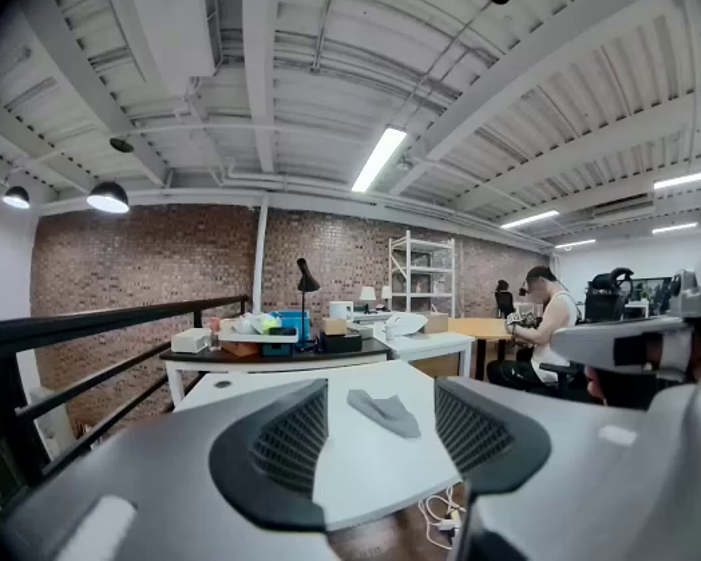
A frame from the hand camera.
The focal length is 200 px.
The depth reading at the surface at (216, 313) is 2.70 m.
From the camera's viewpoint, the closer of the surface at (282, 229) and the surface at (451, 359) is the surface at (451, 359).
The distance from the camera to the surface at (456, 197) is 3.33 m.
